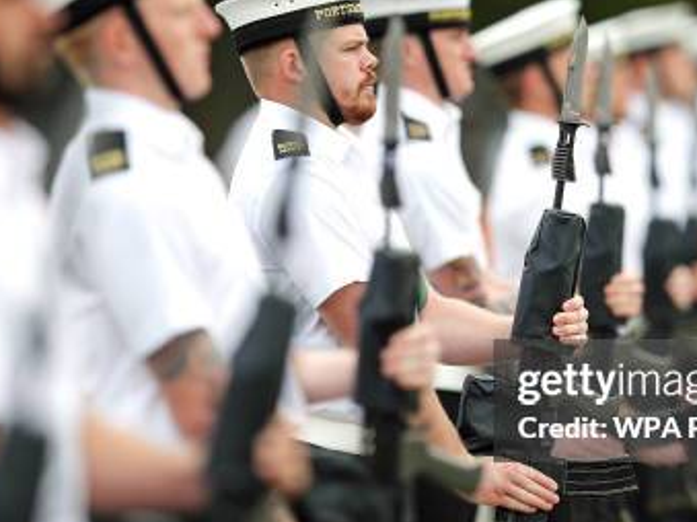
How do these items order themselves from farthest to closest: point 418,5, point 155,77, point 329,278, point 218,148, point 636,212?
point 218,148, point 636,212, point 418,5, point 329,278, point 155,77

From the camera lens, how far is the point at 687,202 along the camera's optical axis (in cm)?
2157

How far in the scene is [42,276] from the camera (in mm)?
8565

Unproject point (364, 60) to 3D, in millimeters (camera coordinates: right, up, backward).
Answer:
(34, 414, -13329)

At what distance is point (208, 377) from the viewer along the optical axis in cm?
1051

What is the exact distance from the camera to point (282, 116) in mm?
13548

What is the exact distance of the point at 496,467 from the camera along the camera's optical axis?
43.4ft

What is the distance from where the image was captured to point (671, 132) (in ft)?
74.1

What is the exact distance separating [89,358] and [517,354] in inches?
134

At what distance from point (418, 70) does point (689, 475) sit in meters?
3.13

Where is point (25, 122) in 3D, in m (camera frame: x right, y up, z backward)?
(-0.44, 0.19, -8.85)

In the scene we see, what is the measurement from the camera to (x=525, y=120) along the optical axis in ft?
60.4

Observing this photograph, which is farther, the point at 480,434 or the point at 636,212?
the point at 636,212

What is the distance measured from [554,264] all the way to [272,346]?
4.18 meters

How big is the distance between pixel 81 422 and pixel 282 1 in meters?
4.49

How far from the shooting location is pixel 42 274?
8572 millimetres

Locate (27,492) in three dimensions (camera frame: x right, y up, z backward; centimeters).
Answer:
(-40, -29, -801)

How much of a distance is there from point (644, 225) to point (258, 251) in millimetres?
5984

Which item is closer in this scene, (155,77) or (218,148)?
(155,77)

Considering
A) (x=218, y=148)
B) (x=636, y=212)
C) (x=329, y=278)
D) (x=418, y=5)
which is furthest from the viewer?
(x=218, y=148)

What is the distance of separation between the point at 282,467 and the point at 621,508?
6.03m

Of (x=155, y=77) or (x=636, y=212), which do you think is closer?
(x=155, y=77)

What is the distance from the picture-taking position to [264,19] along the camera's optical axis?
44.7 feet
